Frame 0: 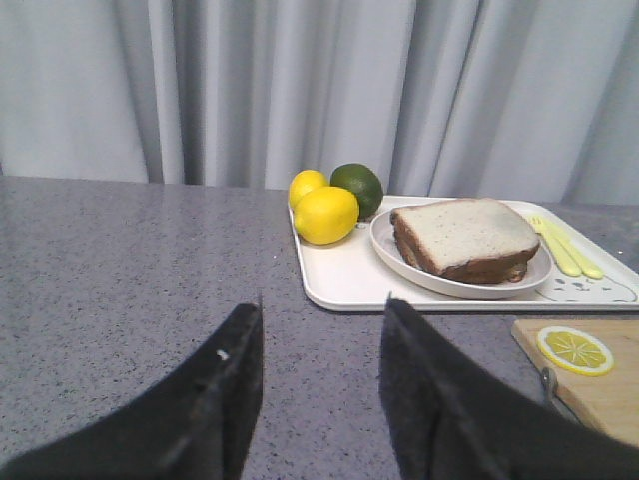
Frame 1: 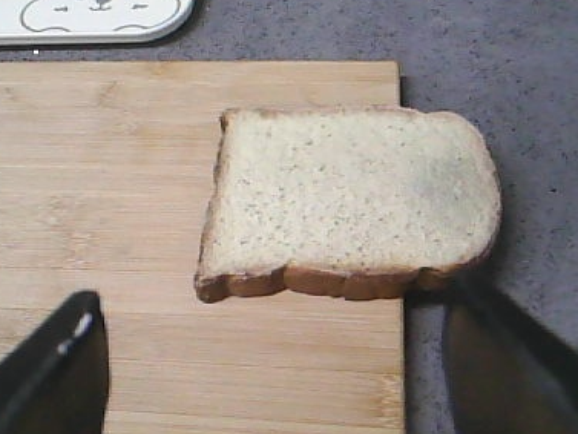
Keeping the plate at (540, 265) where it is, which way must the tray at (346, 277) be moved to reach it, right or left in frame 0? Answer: Right.
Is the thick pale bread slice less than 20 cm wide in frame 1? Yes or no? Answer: Yes.
